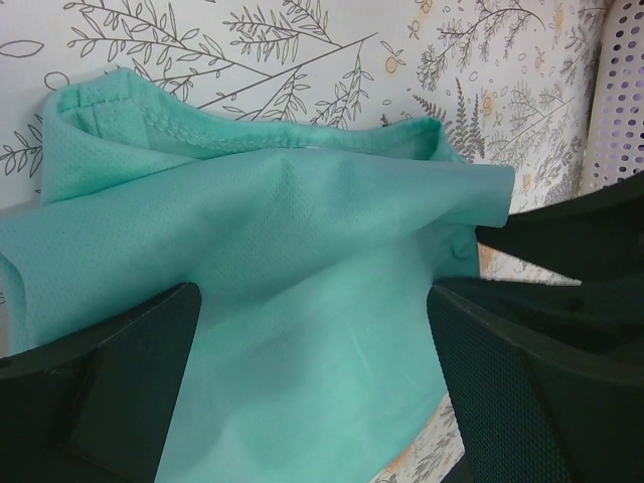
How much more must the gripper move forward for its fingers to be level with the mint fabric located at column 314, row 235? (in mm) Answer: Around 23mm.
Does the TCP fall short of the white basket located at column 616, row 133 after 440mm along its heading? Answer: No.
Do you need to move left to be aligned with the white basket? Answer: No.
